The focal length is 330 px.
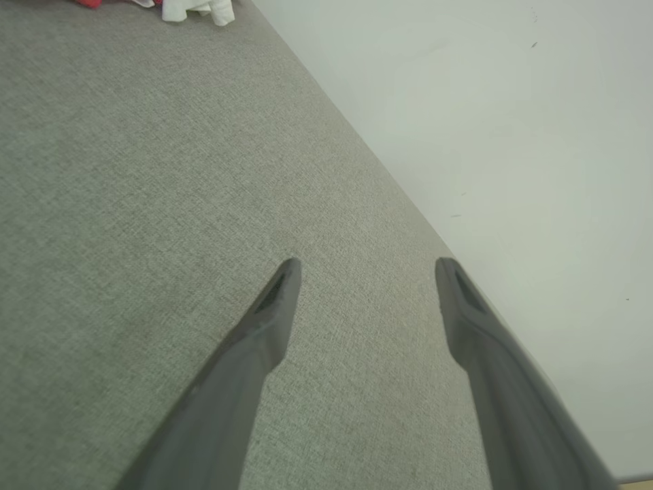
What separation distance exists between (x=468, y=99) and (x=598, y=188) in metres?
0.287

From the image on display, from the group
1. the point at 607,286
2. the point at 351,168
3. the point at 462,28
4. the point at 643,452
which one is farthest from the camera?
the point at 643,452

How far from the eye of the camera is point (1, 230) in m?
0.131

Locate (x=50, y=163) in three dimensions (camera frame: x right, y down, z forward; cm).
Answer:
(-11.7, -3.5, 15.1)

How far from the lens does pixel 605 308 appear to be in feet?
2.145

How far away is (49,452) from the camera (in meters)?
0.116

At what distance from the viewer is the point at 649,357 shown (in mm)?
689

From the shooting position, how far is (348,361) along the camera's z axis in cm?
21.4

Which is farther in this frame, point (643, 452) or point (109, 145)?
point (643, 452)

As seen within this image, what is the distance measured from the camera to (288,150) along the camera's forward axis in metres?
0.272

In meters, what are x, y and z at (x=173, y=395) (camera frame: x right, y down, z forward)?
(-0.065, 0.065, 0.145)

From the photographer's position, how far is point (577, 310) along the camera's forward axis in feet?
2.215

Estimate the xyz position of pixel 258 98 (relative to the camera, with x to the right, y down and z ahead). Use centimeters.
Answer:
(-5.4, -11.8, 27.8)

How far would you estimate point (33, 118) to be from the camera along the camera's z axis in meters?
0.154

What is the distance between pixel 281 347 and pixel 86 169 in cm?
13.4

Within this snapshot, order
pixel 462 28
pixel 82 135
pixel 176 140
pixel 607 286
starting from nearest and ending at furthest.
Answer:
1. pixel 82 135
2. pixel 176 140
3. pixel 462 28
4. pixel 607 286

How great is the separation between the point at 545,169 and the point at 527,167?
0.102ft

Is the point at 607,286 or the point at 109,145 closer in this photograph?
the point at 109,145

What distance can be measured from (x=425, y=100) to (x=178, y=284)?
1.689ft

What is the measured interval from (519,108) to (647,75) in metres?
0.184

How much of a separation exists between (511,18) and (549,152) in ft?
0.715

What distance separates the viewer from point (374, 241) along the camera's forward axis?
304mm

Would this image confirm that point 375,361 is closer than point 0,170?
No
